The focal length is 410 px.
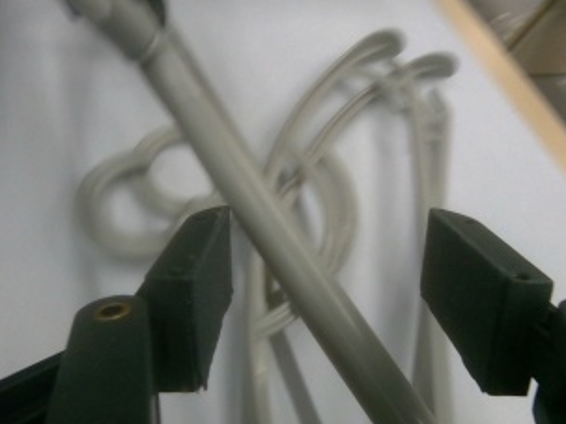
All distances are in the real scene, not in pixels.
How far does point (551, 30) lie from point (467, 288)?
1.957m

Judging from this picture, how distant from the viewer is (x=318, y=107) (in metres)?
0.296

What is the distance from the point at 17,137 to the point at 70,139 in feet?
0.082

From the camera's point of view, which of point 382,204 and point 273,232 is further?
point 382,204

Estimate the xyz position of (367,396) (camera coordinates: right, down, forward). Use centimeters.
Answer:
(2.0, 4.3, 9.4)

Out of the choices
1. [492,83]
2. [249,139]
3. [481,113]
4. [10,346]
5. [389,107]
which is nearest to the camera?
[10,346]

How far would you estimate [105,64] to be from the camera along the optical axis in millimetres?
258

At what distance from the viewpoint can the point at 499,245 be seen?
3.20 inches

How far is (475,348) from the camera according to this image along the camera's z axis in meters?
0.079

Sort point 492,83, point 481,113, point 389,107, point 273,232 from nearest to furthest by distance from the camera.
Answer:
point 273,232, point 389,107, point 481,113, point 492,83

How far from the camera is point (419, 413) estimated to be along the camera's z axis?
0.093 meters

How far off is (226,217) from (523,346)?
0.068 meters

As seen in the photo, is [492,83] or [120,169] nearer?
[120,169]

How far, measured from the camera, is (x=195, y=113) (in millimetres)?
116

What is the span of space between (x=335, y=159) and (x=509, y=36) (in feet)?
5.746

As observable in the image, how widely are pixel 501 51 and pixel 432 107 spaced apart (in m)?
0.210

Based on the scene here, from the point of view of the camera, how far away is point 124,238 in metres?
0.205

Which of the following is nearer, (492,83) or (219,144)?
(219,144)

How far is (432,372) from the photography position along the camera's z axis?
0.200 meters

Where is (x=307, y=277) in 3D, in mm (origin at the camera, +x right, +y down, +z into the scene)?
(6, 16, 100)

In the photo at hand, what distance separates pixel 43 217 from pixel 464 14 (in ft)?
1.625

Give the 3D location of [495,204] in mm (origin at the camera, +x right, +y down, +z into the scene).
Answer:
(159, -6, 299)

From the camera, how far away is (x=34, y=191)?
204mm
